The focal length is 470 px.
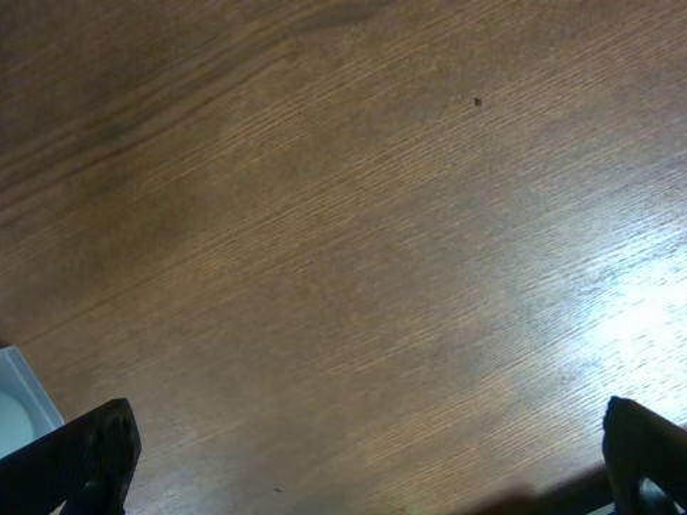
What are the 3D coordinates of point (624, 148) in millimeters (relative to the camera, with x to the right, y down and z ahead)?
(162, -63, 259)

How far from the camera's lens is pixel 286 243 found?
0.28m

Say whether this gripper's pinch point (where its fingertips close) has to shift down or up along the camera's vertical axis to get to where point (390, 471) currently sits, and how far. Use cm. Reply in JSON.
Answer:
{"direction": "down", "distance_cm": 10.4}

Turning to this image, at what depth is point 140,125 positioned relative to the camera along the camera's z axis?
27.2 cm

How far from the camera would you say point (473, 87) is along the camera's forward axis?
258mm

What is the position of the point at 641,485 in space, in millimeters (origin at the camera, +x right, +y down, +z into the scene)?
(51, 39, 77)

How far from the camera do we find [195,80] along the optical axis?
266mm

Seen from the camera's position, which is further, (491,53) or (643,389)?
(643,389)

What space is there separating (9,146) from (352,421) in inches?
10.41

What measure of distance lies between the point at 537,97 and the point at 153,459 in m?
0.33

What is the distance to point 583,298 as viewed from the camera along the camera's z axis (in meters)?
0.28

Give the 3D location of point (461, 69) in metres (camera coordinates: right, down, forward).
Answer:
(0.067, -0.106, 0.257)

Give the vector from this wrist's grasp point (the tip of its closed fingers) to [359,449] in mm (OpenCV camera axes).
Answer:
(8, 89, 204)

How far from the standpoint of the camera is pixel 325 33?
25.8 cm

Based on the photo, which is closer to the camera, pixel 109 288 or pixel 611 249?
pixel 611 249

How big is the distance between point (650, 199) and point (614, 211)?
2.2 cm

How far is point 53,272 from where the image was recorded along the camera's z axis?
28.9 cm

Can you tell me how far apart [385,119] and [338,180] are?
0.145 feet

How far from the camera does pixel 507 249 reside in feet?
0.89

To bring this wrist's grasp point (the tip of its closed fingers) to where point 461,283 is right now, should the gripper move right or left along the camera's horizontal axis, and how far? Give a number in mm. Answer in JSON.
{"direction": "right", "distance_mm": 68}

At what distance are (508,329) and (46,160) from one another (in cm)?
29.4

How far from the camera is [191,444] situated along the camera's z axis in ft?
1.00

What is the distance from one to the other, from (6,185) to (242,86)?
154 mm

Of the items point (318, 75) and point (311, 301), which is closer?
point (318, 75)

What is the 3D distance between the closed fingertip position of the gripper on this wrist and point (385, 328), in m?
0.19
